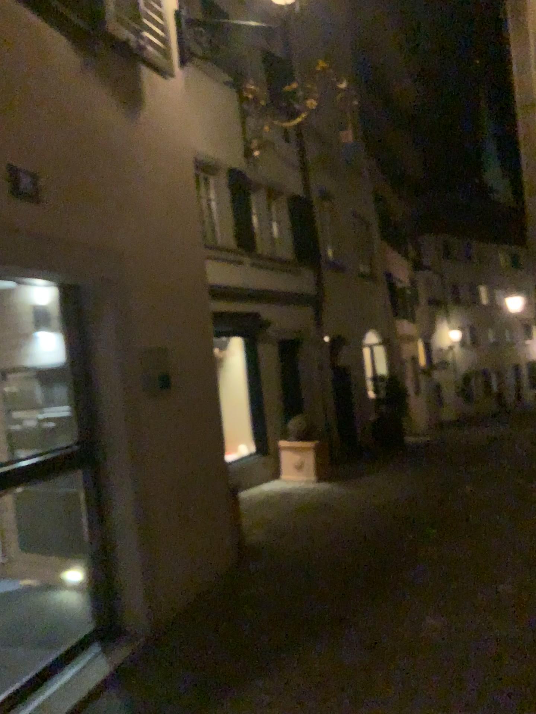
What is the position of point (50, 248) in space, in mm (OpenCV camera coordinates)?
(-1057, -494, 2945)

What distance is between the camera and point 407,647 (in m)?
3.27

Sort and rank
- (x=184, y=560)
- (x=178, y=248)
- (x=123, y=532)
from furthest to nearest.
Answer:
(x=178, y=248) > (x=184, y=560) > (x=123, y=532)

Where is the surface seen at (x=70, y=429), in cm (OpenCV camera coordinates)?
(-119, 49, 365)

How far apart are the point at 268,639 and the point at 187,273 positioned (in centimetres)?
251

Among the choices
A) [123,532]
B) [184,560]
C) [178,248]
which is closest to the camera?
[123,532]

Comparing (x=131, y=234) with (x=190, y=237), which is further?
(x=190, y=237)

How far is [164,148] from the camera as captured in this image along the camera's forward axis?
14.0ft

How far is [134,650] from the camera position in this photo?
3.37 metres

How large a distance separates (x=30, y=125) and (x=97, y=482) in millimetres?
1983

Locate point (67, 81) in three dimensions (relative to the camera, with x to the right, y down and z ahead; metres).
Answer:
(-1.06, -1.43, 3.21)

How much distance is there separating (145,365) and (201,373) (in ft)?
2.52

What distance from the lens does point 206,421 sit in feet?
14.4

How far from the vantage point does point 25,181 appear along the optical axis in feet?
9.21

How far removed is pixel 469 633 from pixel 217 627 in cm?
146

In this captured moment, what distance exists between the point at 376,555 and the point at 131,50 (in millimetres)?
4132

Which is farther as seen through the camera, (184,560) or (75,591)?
(75,591)

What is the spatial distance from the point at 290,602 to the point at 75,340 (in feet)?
7.20

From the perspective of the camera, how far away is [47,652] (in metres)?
3.44

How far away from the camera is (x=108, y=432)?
3562 mm

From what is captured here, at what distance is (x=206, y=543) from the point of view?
14.0 feet

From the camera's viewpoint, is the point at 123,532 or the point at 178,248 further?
the point at 178,248

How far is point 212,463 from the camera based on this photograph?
446 cm
